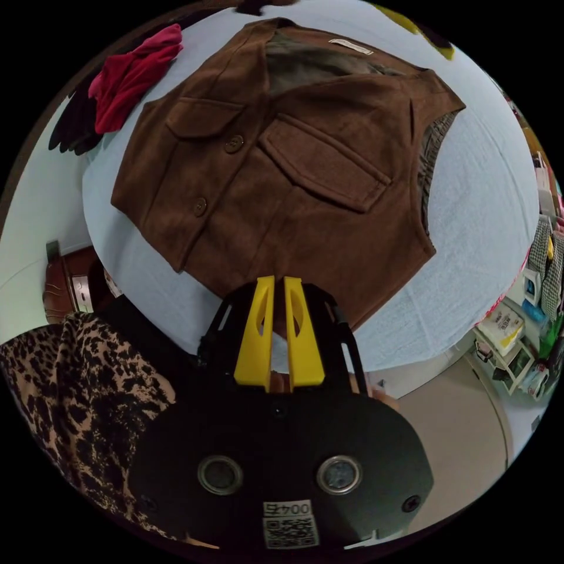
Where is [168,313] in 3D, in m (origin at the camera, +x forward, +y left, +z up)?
(0.246, 0.200, -0.047)

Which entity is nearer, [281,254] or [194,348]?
[281,254]

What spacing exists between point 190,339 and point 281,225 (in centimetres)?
25.4

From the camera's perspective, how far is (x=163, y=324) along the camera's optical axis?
0.880 ft

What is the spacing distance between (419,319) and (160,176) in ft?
1.208

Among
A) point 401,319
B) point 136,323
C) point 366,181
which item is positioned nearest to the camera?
point 366,181

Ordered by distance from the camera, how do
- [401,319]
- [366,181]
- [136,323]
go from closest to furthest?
[366,181], [401,319], [136,323]

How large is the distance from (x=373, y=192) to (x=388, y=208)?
2.0 centimetres

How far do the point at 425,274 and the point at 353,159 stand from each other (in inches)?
5.45

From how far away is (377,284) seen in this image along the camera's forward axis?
0.147 metres

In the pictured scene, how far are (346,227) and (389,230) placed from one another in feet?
0.136

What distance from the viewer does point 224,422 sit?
40mm

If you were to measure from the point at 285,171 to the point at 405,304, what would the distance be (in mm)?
187

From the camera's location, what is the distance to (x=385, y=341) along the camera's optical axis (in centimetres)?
18.1

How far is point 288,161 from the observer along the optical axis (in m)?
0.122

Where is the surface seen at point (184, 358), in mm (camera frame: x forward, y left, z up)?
(292, 207, -152)

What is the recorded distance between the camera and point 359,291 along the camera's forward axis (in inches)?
6.09

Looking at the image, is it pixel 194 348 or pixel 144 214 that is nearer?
pixel 144 214

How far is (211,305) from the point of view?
21.3cm

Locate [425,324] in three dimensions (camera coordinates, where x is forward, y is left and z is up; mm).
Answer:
(160, -182, -49)

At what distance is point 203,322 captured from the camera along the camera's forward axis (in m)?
0.232

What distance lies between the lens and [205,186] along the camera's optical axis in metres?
0.142

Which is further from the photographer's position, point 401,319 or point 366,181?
point 401,319
